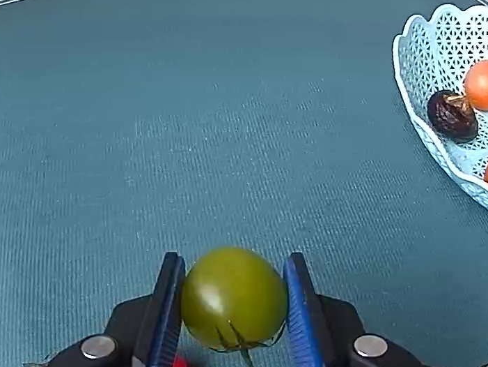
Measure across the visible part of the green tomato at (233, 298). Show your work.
True size ≈ 2.8 cm
Edge pixels: (229, 349), (239, 247)
Size in pixels = √((239 − 229)² + (349 − 247)²) = 102 px
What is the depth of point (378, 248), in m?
0.225
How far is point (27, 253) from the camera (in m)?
0.211
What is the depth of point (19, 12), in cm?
38.1
